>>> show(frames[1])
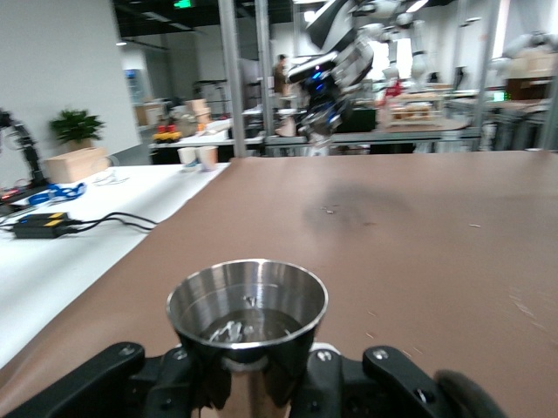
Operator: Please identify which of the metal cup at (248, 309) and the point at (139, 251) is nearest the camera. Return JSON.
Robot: {"result": "metal cup at (248, 309)"}
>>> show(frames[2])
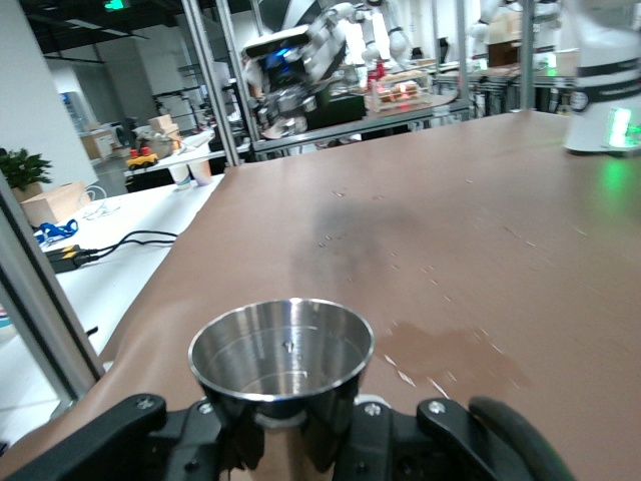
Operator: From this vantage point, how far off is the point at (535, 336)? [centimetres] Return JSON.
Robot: {"result_cm": 39.9}
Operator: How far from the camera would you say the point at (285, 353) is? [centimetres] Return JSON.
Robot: {"result_cm": 14.0}
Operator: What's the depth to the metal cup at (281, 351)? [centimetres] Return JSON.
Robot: {"result_cm": 14.0}
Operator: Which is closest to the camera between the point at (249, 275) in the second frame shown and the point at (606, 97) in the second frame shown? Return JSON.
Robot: {"result": "point at (249, 275) in the second frame shown"}
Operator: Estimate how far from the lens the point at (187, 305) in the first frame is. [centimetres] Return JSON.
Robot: {"result_cm": 12.3}
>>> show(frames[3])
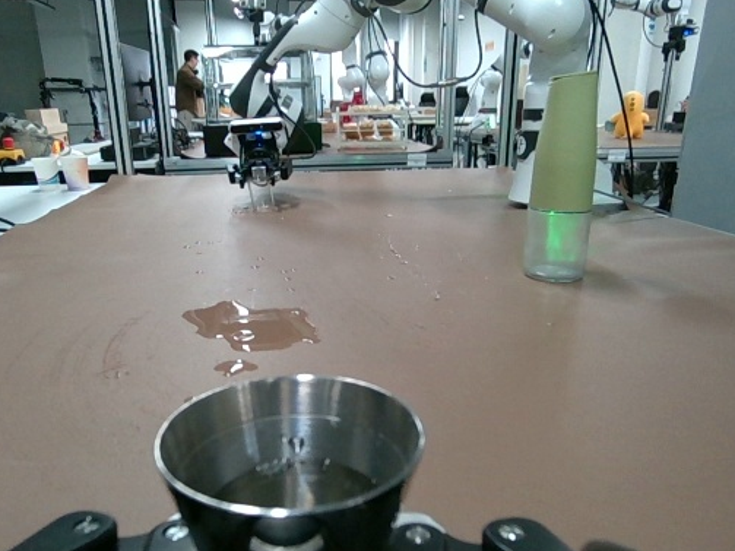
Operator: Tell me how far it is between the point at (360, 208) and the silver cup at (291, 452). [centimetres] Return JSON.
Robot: {"result_cm": 103.2}
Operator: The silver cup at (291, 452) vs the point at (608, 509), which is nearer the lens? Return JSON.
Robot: {"result": "silver cup at (291, 452)"}
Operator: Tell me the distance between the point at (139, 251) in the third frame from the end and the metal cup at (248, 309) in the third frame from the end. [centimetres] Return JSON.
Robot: {"result_cm": 57.6}
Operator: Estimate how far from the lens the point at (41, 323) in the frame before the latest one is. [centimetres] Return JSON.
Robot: {"result_cm": 38.9}
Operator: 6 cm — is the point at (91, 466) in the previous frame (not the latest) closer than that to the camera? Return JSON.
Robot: {"result": false}
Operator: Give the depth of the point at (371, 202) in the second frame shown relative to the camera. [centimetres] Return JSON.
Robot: {"result_cm": 86.5}
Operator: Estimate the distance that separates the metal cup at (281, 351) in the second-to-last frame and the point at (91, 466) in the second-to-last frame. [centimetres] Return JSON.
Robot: {"result_cm": 6.6}
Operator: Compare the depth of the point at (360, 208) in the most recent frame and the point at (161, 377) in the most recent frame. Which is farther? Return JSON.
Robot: {"result": "point at (360, 208) in the most recent frame"}
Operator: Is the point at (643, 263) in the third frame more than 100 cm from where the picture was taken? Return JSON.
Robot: {"result": false}
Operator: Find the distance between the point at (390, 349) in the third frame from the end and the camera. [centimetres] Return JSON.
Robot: {"result_cm": 10.7}
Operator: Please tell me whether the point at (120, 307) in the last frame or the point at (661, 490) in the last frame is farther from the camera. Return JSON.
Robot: {"result": "point at (120, 307) in the last frame"}
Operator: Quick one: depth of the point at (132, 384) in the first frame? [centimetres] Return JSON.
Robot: {"result_cm": 10.0}
